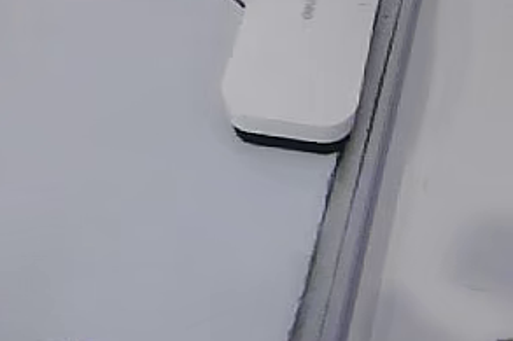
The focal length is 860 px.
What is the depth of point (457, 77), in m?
0.436
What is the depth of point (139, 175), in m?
0.384
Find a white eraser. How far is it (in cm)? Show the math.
Position in the image: (298, 62)
Opposite edges: (241, 26), (369, 52)
Apparent span = √((369 − 241)² + (52 − 26)²) = 131 px
Real span ≈ 6.1 cm
Distance = focal length × real span / apparent span = 860 × 6.1 / 131 = 40.0 cm
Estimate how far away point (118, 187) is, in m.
0.380
